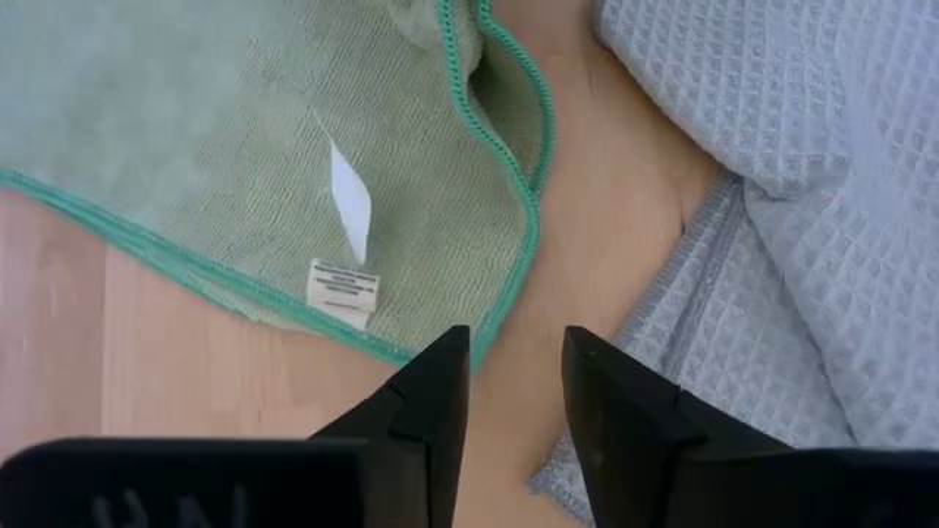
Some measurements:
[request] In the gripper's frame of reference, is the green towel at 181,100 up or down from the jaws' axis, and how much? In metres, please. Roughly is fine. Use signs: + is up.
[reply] 0.05
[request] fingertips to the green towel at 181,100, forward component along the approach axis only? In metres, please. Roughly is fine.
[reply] 0.12
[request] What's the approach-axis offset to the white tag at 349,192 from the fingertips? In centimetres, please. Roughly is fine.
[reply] 10
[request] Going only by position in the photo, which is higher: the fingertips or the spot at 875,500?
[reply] the fingertips
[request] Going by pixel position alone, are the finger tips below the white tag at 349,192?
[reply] yes
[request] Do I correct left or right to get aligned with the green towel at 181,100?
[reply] left
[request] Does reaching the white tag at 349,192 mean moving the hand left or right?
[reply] left
